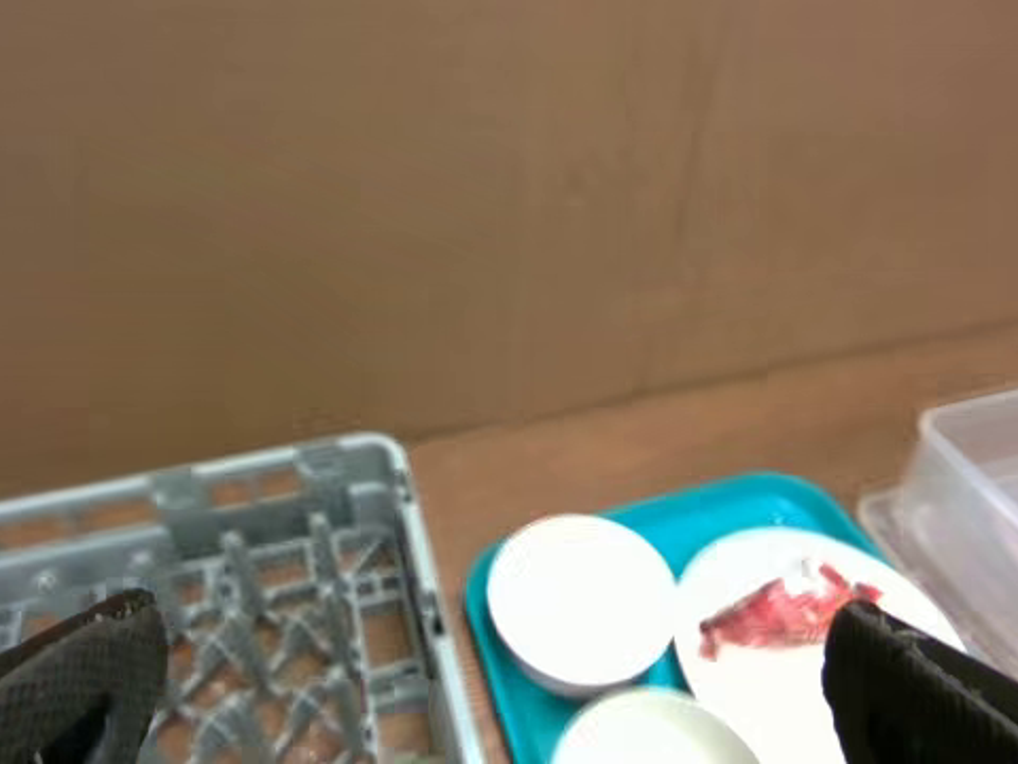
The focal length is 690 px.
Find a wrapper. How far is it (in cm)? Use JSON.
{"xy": [777, 612], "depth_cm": 46.6}
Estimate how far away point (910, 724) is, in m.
0.078
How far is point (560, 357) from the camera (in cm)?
60.7
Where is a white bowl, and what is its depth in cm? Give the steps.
Pixel: (580, 601)
Opposite edges: (486, 592), (669, 610)
Size in the image = √((669 − 486)² + (610 − 592)²) = 184 px
True size ≈ 11.8 cm
Distance from the camera = focal length × true size / size in the image = 690 × 11.8 / 184 = 44.3 cm
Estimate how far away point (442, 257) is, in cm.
50.9
